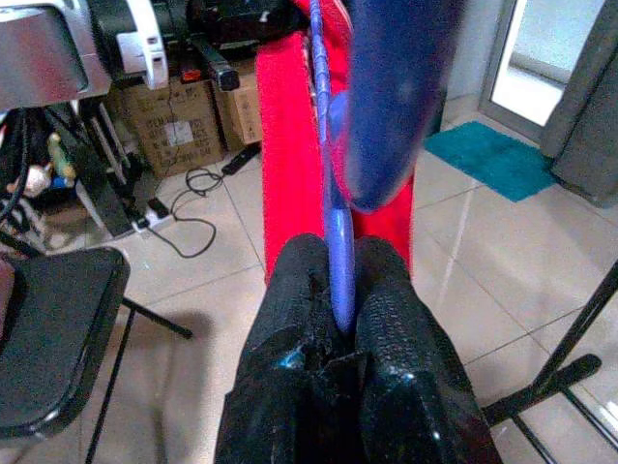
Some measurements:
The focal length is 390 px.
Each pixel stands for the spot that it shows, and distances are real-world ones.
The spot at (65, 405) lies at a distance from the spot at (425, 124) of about 74.3 centimetres.
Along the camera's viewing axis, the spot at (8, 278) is 80.2 centimetres out.
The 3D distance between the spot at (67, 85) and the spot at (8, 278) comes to 80.0 centimetres.
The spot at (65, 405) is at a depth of 61.3 centimetres.
